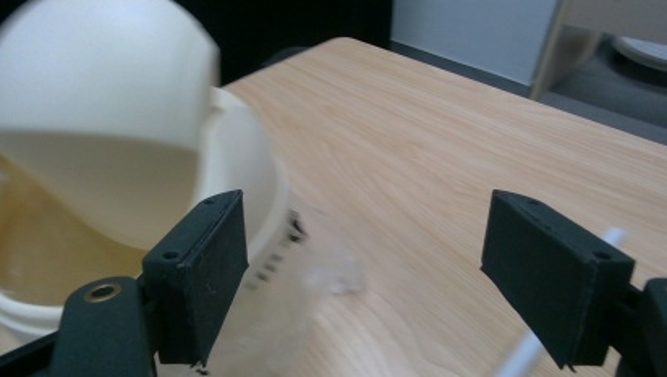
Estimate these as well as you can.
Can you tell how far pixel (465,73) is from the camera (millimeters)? ~1603 mm
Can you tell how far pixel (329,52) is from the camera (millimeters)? ~593 mm
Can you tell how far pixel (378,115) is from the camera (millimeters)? ~444 mm
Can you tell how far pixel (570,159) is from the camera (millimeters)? ~357 mm
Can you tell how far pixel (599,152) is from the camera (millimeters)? ~360 mm
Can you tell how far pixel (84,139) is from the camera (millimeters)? ~124 mm
